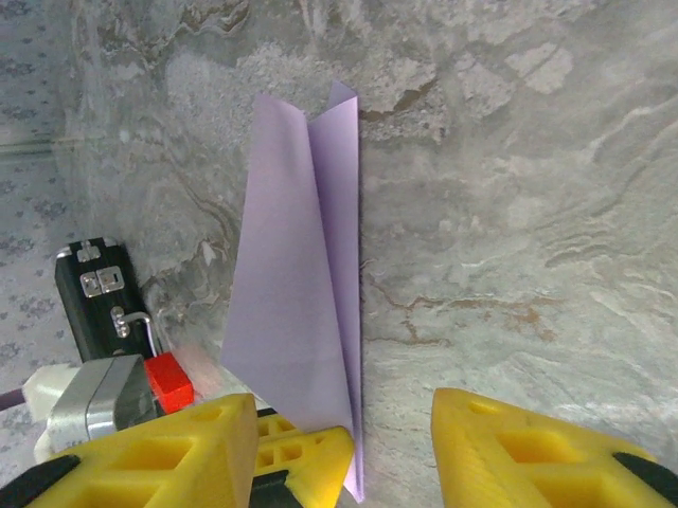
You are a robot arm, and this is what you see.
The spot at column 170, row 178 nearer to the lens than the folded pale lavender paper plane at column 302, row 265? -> No
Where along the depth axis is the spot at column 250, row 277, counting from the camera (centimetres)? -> 17 cm
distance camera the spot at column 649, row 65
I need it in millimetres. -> 90 mm
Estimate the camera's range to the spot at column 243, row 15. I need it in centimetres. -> 20 cm
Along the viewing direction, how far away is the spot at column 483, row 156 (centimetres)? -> 12 cm
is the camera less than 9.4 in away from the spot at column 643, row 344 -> Yes
